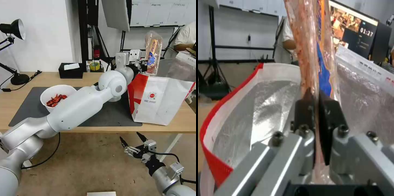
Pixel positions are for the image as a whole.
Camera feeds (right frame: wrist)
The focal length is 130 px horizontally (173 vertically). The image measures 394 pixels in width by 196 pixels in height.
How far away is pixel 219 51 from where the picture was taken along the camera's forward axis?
8.229 ft

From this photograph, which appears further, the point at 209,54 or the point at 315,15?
the point at 209,54

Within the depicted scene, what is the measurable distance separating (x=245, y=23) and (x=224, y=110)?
2.83 metres

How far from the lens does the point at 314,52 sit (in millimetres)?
132

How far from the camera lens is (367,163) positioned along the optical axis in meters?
0.07

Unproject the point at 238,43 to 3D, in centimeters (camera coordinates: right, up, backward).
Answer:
(-115.3, 81.8, -270.3)

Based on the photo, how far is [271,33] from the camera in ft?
9.97

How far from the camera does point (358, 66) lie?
0.30m

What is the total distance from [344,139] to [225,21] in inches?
112.66

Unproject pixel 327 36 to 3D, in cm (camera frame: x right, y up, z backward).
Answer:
(3.8, 5.6, -15.9)

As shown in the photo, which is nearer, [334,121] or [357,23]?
[334,121]

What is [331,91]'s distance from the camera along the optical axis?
0.500 ft

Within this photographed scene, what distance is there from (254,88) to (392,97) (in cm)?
27.2

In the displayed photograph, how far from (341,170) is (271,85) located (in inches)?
8.56

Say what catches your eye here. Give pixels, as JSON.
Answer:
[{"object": "clear hinged plastic tray", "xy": [314, 46]}, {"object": "takeout bag", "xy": [254, 106]}]

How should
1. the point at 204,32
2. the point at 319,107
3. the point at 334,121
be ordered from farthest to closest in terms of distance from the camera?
the point at 204,32
the point at 319,107
the point at 334,121

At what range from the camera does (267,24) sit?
2905 millimetres

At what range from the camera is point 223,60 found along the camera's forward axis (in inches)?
102.88
